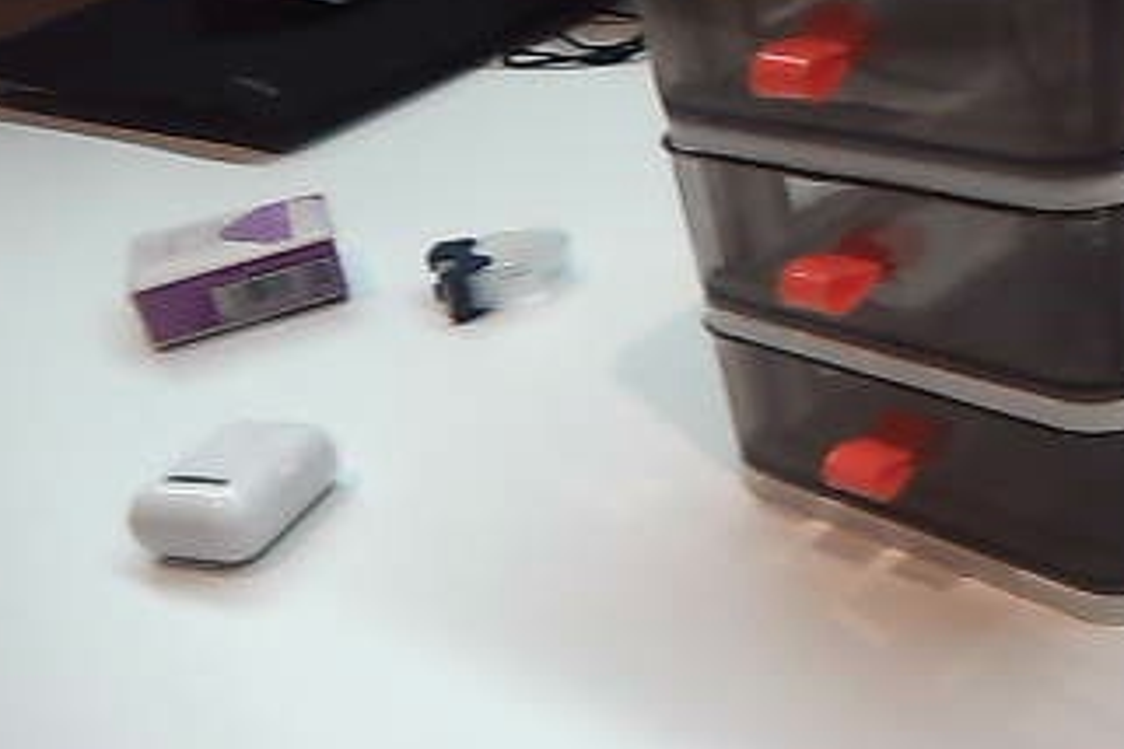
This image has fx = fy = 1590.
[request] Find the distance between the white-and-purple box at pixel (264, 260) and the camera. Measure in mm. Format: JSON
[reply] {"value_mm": 575}
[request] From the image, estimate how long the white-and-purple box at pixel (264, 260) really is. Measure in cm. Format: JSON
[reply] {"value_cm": 7.3}
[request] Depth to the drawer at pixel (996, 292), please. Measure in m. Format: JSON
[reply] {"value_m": 0.328}
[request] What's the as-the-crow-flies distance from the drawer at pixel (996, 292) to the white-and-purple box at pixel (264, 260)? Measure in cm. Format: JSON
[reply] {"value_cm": 33.1}
